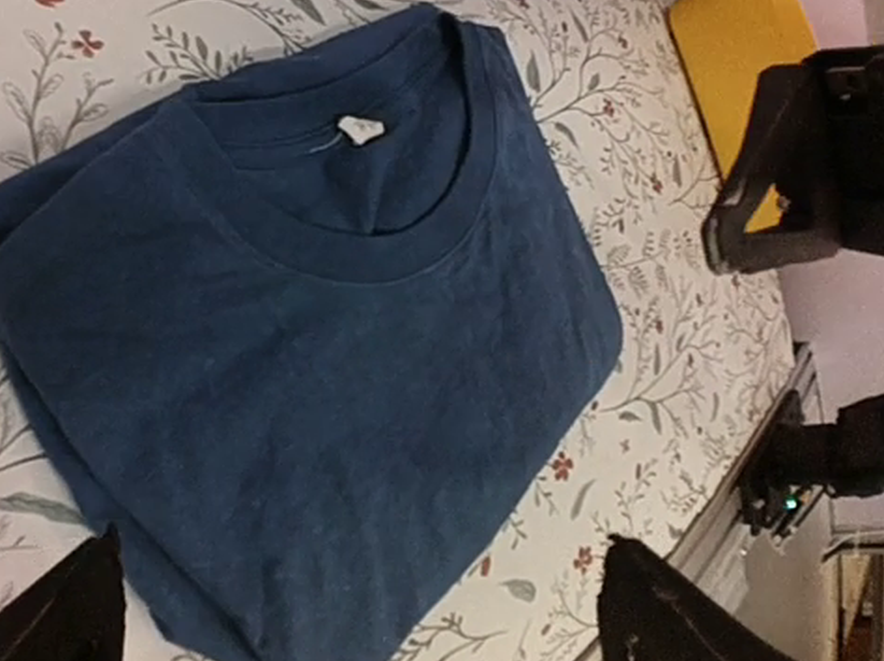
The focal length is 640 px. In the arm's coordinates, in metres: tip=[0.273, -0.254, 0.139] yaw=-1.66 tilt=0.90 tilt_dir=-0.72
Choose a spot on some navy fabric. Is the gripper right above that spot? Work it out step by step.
Navy fabric: pixel (299, 351)
Going straight down, the gripper lands at: (140, 490)
Gap right in the image ≈ 0.059 m
Gap up in the image ≈ 0.049 m
Image right, in the arm's axes = (cos(yaw), sin(yaw)) = (cos(-1.66), sin(-1.66)) = (-0.089, -0.996)
Image up, in the arm's axes = (-sin(yaw), cos(yaw)) = (0.996, -0.089)
Move = gap right * image right + gap up * image up = 0.059 * (-0.089, -0.996) + 0.049 * (0.996, -0.089) = (0.044, -0.063) m
Target = tip + move = (0.273, -0.254) + (0.044, -0.063) = (0.317, -0.317) m
Length of the move = sqrt(0.044^2 + (-0.063)^2) = 0.077 m
Lined up (within 0.02 m)? 0.077 >= 0.02, so no
